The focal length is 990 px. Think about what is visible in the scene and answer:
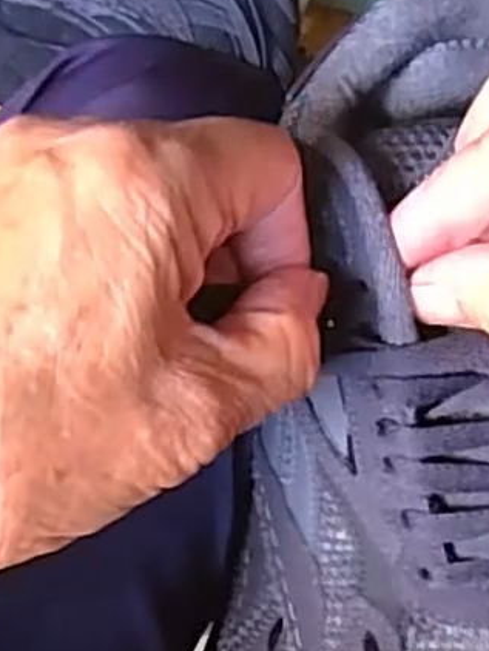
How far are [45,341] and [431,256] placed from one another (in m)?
0.100

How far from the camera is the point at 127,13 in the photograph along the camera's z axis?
1.841 ft

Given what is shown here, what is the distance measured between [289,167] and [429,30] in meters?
0.079

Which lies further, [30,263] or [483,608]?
[483,608]

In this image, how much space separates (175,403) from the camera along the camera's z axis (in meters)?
0.182

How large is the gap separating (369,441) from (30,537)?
0.105 meters

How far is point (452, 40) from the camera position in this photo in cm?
26.7

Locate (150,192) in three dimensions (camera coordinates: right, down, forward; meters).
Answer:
(-0.017, -0.024, 0.179)

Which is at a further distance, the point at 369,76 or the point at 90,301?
the point at 369,76

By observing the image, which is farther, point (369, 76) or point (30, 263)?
point (369, 76)

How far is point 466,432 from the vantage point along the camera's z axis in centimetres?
24.1

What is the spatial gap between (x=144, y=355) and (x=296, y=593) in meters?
0.136

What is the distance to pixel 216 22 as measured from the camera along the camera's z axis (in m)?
0.579

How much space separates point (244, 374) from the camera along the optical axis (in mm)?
197

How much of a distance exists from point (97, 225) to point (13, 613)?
154 mm

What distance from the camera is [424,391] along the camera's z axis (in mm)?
238

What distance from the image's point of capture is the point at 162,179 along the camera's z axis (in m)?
0.181

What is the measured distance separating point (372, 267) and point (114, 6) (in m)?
0.388

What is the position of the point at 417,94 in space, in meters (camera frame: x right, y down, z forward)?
(0.048, -0.065, 0.276)

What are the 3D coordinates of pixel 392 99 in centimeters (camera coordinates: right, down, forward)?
(4.2, -6.5, 28.2)

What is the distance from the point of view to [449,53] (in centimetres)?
26.8
